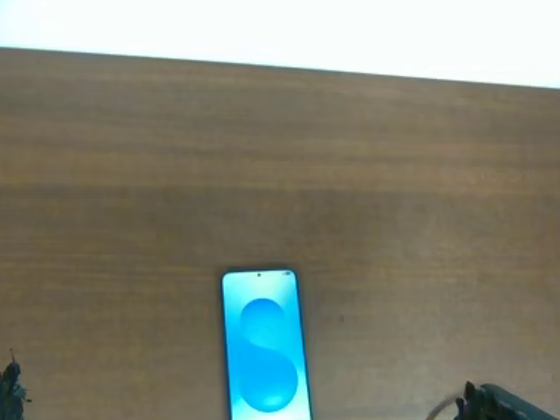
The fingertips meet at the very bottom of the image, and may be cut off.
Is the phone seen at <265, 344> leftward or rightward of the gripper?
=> Right
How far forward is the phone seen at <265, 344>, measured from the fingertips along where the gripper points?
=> 28.5 cm
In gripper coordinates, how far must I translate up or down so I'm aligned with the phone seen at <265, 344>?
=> Down by 21.4 cm
